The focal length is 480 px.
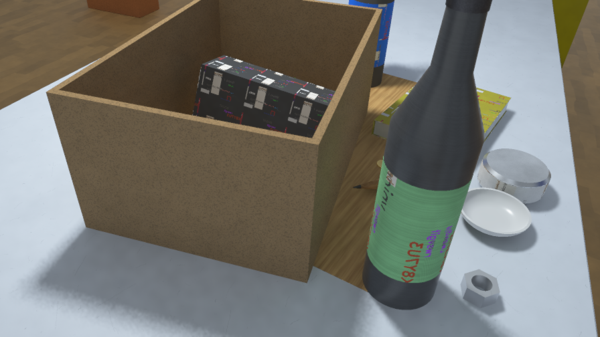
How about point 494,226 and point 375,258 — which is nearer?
point 375,258

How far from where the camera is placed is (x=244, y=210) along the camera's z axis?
454 mm

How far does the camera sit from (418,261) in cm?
42.6

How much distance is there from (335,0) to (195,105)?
777 mm

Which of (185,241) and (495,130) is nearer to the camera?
(185,241)

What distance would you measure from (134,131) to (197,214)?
0.102 metres

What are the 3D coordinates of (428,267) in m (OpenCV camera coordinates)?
(0.117, 0.090, 0.433)

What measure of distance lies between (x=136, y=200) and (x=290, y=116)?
8.84 inches

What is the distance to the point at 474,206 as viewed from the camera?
23.40 inches

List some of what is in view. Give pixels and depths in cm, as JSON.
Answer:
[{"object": "box", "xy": [259, 97], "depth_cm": 61.5}, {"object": "bottle", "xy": [428, 166], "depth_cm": 36.7}, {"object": "can", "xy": [514, 174], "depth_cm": 60.2}, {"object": "nut", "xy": [483, 283], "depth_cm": 49.0}]

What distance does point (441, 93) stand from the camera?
35.0cm

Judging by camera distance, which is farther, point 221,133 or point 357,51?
point 357,51

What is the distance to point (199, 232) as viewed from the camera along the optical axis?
0.490 m

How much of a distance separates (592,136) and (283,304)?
1957 mm

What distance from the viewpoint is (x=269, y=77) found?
2.114 feet

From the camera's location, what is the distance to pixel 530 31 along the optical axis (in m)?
1.154

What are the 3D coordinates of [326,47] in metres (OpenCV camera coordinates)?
(0.041, -0.188, 0.734)

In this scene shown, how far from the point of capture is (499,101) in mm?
784
